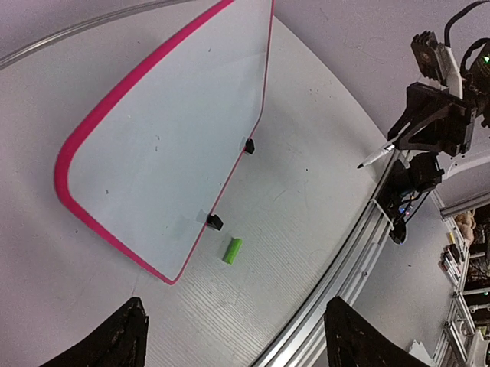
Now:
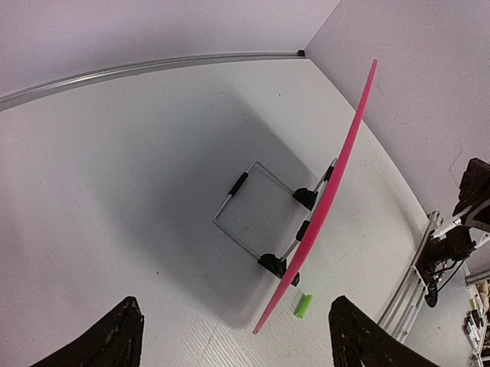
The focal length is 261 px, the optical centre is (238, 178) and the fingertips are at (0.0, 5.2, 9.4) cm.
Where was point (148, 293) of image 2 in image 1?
[69, 252]
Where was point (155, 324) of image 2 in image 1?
[80, 281]
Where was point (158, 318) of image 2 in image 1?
[82, 275]
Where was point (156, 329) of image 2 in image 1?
[81, 286]
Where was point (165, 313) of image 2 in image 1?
[88, 269]
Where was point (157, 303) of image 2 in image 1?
[79, 260]
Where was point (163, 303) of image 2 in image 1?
[85, 260]
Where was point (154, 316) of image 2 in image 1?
[78, 273]
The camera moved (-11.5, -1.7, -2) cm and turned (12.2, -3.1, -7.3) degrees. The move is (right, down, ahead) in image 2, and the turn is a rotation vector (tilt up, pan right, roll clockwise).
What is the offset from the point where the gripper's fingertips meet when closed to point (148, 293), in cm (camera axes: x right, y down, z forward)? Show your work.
Same point in image 1: (69, 252)
Lens distortion: too large to triangulate
Depth by eye ≈ 31.2 cm
Right of the camera ≈ -12.1 cm
Down from the camera ≈ 15.4 cm
From the fingertips = (right, down, depth) - fingertips = (-12.1, 15.4, 31.2) - (0.0, 5.2, 9.4) = (-12.1, 10.2, 21.8) cm
Between the fingers? no
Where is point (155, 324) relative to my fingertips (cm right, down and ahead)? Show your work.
Same point in image 1: (80, 281)
Lens distortion: too large to triangulate
Depth by eye ≈ 29.6 cm
Right of the camera ≈ -10.9 cm
Down from the camera ≈ 19.2 cm
From the fingertips = (right, down, depth) - fingertips = (-10.9, 19.2, 29.6) - (0.0, 5.2, 9.4) = (-10.9, 14.0, 20.2) cm
Between the fingers? no
